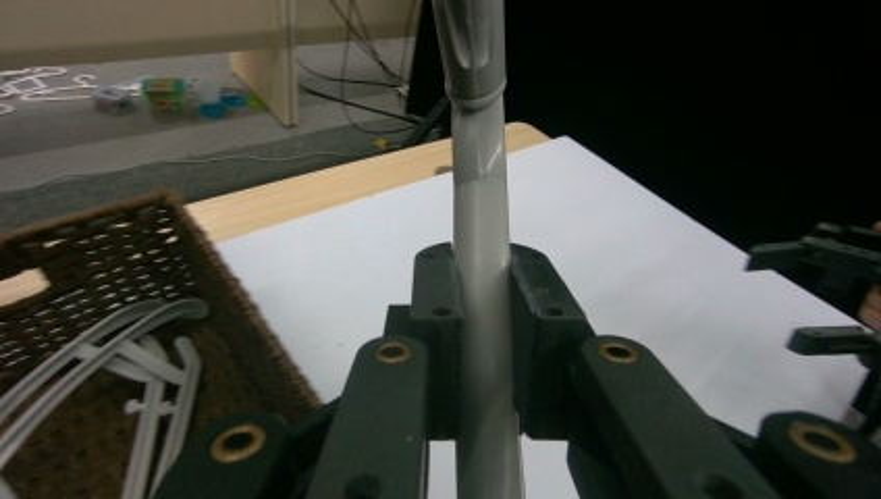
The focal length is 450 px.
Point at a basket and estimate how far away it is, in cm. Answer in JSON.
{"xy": [239, 302], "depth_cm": 27.0}
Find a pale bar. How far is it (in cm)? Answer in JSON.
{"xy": [478, 156], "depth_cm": 11.2}
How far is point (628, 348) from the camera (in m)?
0.072
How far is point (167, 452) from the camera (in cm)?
29.9
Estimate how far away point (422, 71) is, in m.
1.573
